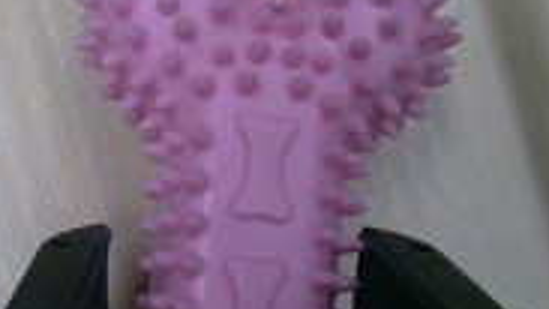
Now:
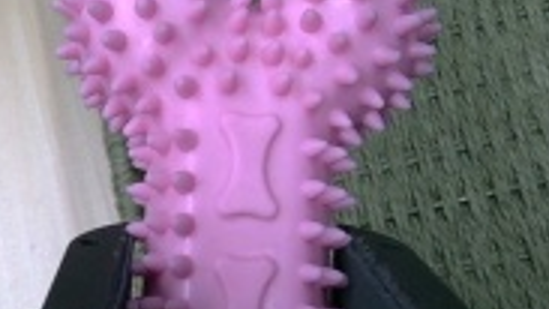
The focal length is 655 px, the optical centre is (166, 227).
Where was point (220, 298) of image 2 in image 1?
moved
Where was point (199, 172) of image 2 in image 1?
moved
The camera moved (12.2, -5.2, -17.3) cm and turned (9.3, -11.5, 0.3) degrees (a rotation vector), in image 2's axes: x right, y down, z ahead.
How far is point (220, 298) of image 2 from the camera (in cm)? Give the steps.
Match in image 1: it moved, so can't triangulate
Estimated depth ~ 7.4 cm
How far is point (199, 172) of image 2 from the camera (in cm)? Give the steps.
Match in image 1: it moved, so can't triangulate
Estimated depth ~ 7.5 cm
